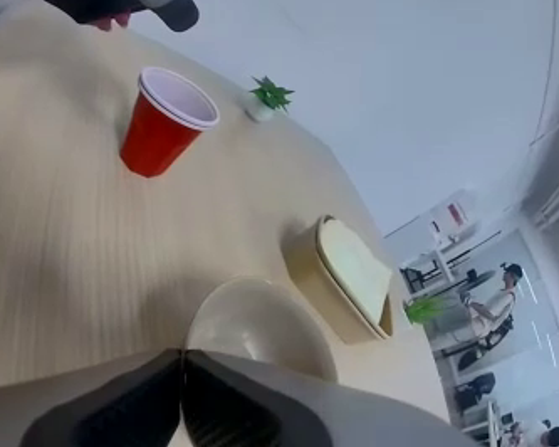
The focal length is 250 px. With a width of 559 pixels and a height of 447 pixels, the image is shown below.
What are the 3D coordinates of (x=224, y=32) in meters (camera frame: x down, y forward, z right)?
(-0.472, 0.538, -0.104)

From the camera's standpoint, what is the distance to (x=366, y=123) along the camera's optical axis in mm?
1043

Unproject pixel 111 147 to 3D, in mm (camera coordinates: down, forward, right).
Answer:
(-77, 201, -156)

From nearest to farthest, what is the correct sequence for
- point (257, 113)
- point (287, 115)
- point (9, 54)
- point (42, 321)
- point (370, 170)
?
1. point (42, 321)
2. point (9, 54)
3. point (257, 113)
4. point (287, 115)
5. point (370, 170)

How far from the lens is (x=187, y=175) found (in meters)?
0.265

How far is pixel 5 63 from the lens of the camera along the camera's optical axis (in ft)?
0.446

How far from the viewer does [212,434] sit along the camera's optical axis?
0.076m

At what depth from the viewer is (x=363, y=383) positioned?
1.062 ft

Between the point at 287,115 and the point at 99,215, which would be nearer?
the point at 99,215

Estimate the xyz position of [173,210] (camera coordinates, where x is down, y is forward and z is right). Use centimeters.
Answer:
(-1.2, 22.3, -9.7)

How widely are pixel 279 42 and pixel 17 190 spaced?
2.347 feet

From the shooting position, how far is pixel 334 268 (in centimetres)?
28.4

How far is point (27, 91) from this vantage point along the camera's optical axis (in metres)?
0.147

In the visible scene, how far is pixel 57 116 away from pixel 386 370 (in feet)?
1.852

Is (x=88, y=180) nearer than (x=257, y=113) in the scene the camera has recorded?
Yes

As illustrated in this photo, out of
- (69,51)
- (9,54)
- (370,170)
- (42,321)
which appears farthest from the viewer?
(370,170)

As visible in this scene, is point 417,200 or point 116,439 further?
point 417,200

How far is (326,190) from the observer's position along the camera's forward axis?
0.626 metres

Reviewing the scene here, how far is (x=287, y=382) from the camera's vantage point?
0.076m

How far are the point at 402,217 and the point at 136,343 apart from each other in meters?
2.389

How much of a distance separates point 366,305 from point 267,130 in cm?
42.2

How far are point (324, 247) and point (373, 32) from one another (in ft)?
2.523

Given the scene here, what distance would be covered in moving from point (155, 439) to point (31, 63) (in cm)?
36.1
